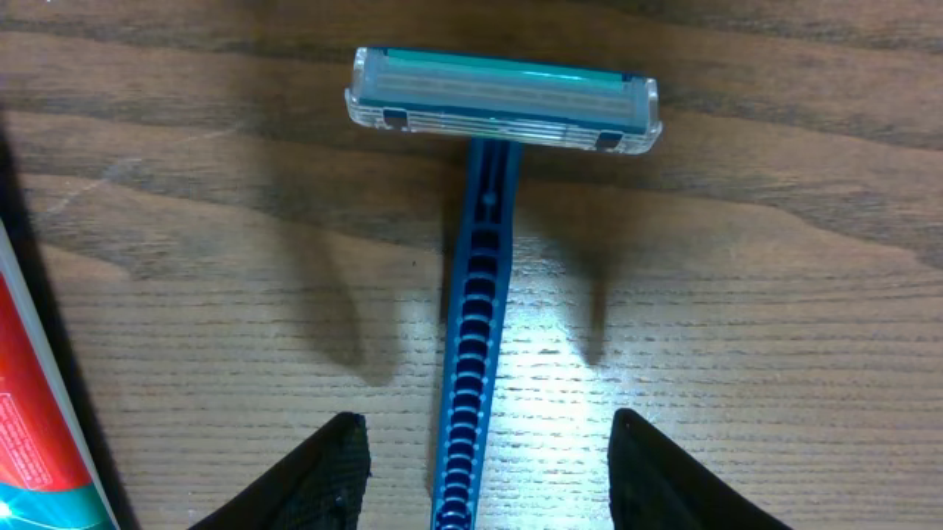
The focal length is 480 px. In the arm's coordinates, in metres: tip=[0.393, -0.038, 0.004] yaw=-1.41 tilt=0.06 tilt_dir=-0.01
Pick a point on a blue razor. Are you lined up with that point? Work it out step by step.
Blue razor: pixel (475, 295)
Where the gripper would land: (470, 416)
Offset right in the picture ≈ 0.001 m
Offset up in the picture ≈ 0.029 m
Picture right, in the arm's axes = (cos(yaw), sin(yaw)) = (cos(-1.41), sin(-1.41)) = (0.160, -0.987)
Picture up, in the arm's axes = (-sin(yaw), cos(yaw)) = (0.987, 0.160)
Move = offset right × picture right + offset up × picture up = 0.001 × (0.160, -0.987) + 0.029 × (0.987, 0.160) = (0.029, 0.004) m
Target = tip + move = (0.393, -0.038) + (0.029, 0.004) = (0.422, -0.034) m
Distance to move = √(0.029² + 0.004²) = 0.029 m
Lined up (within 0.02 m)? 0.029 ≥ 0.02, so no
